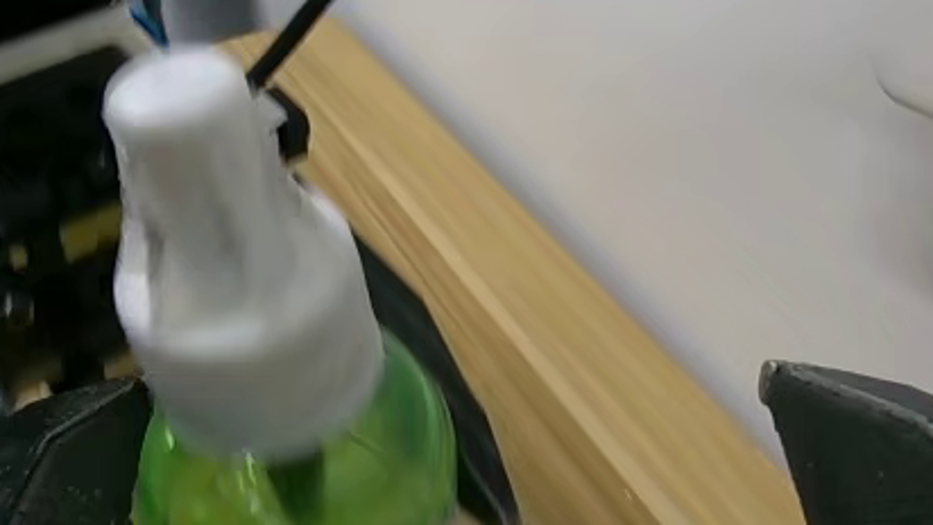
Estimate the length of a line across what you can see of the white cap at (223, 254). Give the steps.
True size: about 2.7 cm
Edge pixels: (117, 290), (340, 215)
Size in the image = sqrt((340 - 117)^2 + (290 - 215)^2) = 235 px
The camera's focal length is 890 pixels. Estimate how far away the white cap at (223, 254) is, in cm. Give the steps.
Distance = focal length * true size / size in the image = 890 * 2.7 / 235 = 10.2 cm
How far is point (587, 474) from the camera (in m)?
0.36
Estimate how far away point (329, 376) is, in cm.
10.5
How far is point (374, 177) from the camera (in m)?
0.51
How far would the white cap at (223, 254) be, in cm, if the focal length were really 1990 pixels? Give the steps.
Distance = focal length * true size / size in the image = 1990 * 2.7 / 235 = 22.9 cm
